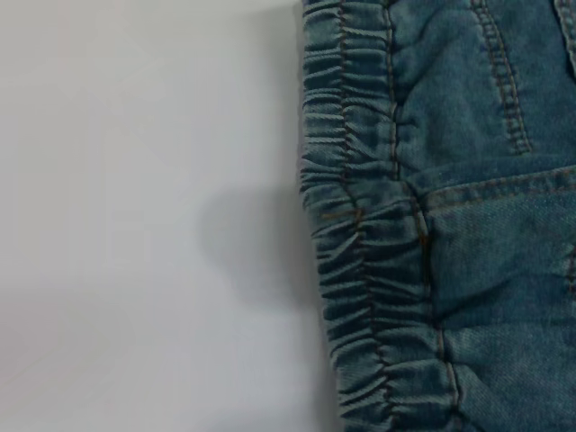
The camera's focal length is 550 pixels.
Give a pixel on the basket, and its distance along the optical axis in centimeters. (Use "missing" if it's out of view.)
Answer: missing
How far apart are the point at (30,65) and the point at (526,45) in real space, point to point?
Answer: Best guess: 25.0 cm.
Give me the depth of the waist seen at (360,234). (Use "missing" if it's out of view.)
Answer: Depth: 22.3 cm.
